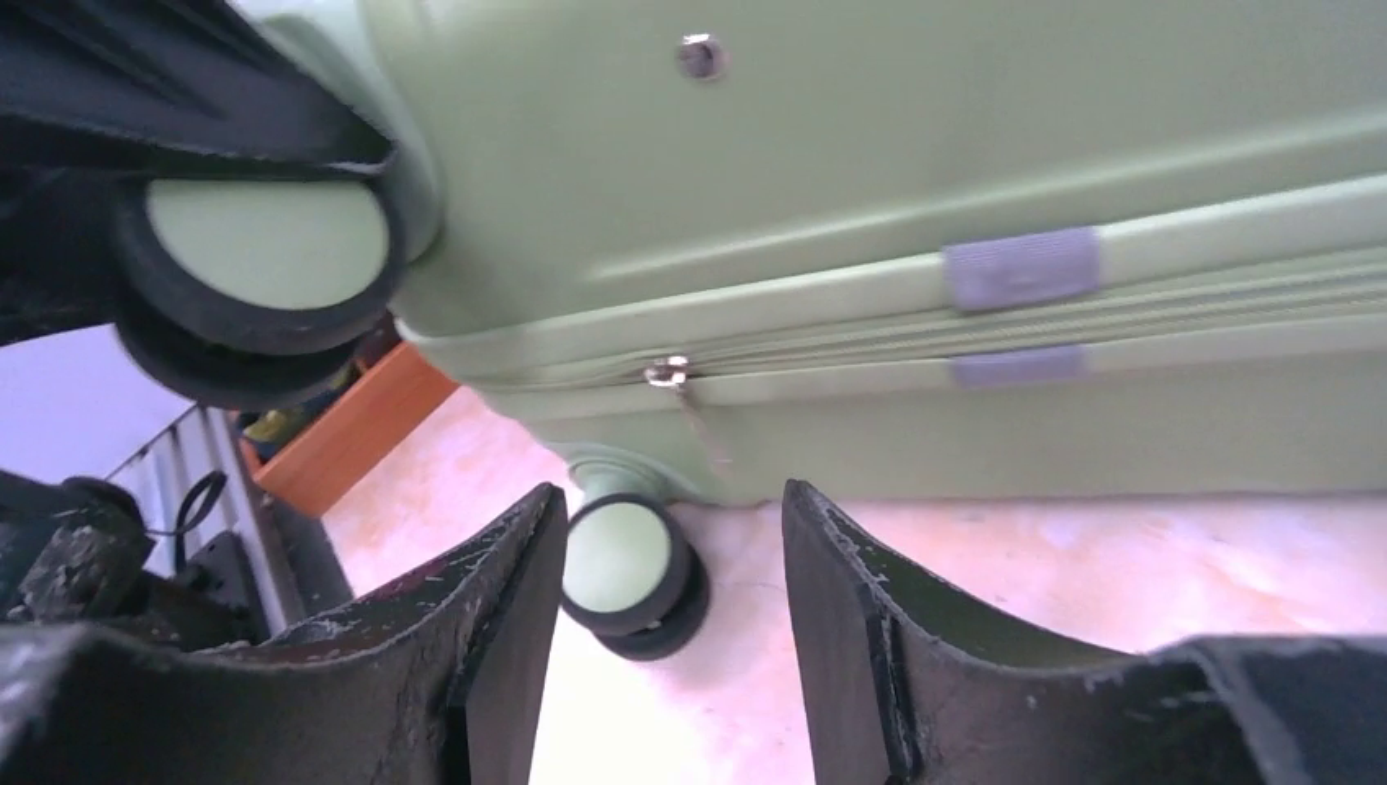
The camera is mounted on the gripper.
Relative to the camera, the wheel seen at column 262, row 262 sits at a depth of 15 centimeters.
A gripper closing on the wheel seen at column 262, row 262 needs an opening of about 4 centimeters.
